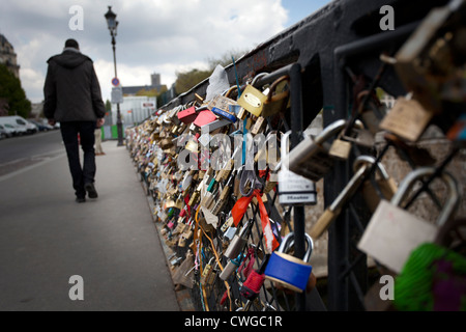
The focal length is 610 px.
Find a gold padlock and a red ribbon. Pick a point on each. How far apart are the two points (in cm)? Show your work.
Gold padlock: at (277, 98), depth: about 64.7 cm
Red ribbon: at (263, 214), depth: about 72.2 cm
Gap across the image: about 12.9 cm
Depth gap = 72.2 - 64.7 = 7.5 cm
Distance = sqrt(gap across the image^2 + depth gap^2) = sqrt(12.9^2 + 7.5^2) = 14.9 cm
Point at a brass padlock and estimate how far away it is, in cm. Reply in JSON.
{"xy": [407, 119], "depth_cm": 45.5}
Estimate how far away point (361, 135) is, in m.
0.526
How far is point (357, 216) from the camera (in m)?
0.555
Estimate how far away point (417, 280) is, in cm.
43.7
